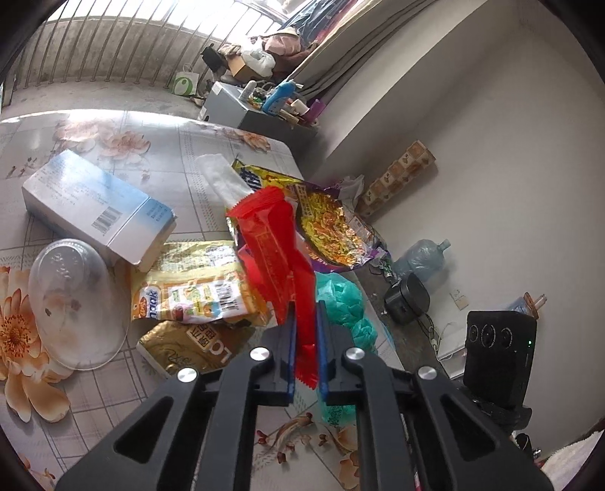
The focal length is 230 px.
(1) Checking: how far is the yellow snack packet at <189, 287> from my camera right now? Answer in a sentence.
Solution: The yellow snack packet at <189, 287> lies at roughly 0.152 m from the camera.
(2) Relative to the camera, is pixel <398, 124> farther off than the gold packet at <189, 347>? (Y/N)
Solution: Y.
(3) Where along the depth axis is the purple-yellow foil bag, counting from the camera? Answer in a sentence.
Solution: The camera sees the purple-yellow foil bag at a depth of 0.376 m.
